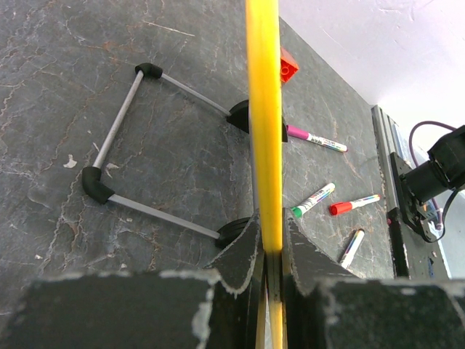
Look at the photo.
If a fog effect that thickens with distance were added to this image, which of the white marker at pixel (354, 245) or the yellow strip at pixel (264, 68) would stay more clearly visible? The yellow strip.
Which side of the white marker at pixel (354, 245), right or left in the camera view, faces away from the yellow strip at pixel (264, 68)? Right.
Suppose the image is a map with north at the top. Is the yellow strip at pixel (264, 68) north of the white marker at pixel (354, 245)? Yes.
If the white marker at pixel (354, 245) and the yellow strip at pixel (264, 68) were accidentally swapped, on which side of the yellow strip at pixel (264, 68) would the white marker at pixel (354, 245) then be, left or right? Left.
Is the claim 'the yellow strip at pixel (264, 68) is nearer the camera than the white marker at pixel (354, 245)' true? Yes.
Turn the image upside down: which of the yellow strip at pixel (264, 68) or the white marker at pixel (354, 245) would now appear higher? The white marker.
